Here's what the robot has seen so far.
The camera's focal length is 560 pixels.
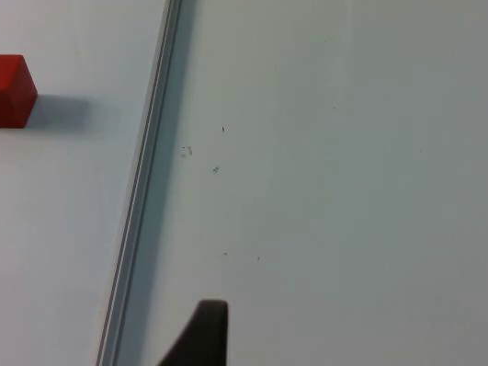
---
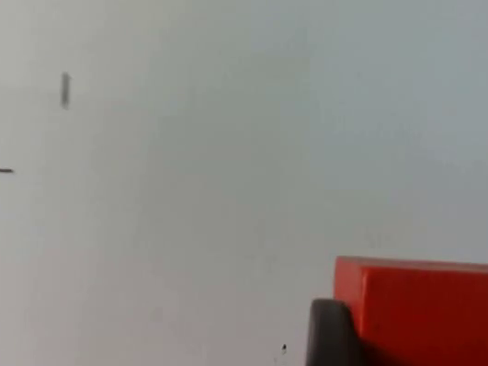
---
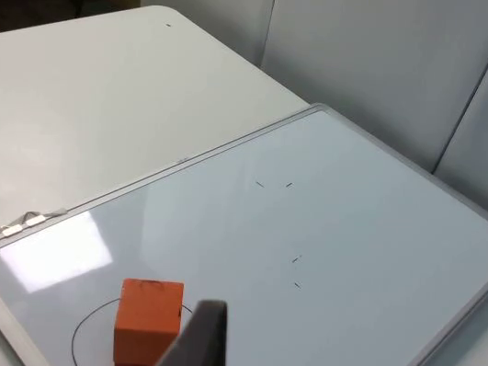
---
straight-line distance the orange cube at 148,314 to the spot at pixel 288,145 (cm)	43.5
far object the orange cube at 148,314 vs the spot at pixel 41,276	spot at pixel 41,276
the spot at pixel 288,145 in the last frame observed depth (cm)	82.5
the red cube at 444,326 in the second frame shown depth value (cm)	11.0
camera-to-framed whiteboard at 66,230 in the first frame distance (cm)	46.6
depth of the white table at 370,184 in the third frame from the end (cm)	49.5
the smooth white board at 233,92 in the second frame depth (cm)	23.5
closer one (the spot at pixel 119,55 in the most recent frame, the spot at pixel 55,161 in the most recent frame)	spot at pixel 55,161 in the most recent frame
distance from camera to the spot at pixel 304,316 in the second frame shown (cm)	22.2
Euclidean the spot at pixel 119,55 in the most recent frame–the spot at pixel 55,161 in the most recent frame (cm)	29.5
